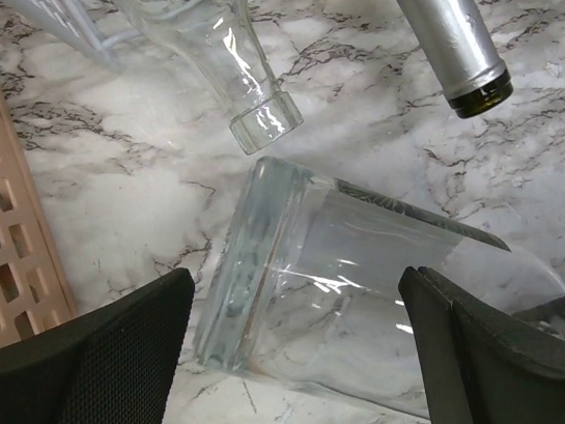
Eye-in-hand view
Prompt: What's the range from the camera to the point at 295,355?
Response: Approximately 0.232 metres.

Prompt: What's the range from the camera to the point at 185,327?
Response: Approximately 0.142 metres.

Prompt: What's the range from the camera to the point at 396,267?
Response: Approximately 0.235 metres.

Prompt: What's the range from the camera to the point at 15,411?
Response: Approximately 0.064 metres.

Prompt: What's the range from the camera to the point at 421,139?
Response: Approximately 0.245 metres.

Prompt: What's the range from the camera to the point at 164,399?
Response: Approximately 0.124 metres.

